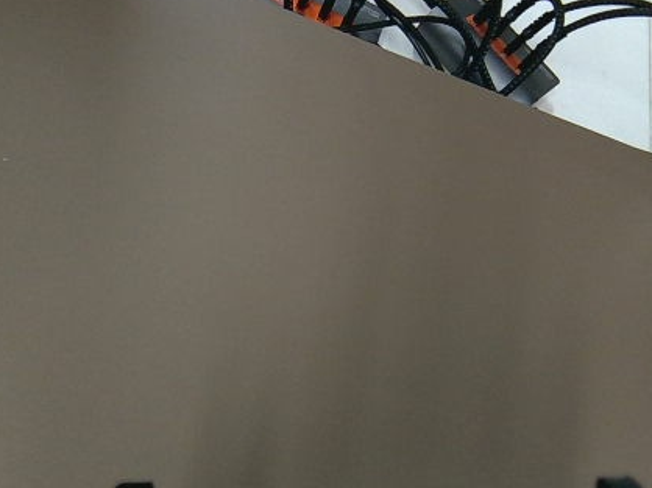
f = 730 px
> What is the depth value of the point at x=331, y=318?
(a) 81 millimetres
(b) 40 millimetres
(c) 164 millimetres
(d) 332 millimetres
d
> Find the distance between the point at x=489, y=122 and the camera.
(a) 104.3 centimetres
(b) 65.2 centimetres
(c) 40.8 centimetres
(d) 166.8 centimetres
c
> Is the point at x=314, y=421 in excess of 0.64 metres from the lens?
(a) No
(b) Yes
a
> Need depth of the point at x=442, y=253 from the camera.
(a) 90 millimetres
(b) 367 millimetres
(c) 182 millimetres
b
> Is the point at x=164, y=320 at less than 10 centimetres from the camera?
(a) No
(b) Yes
a
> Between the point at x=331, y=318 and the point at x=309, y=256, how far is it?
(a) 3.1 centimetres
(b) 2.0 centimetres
a
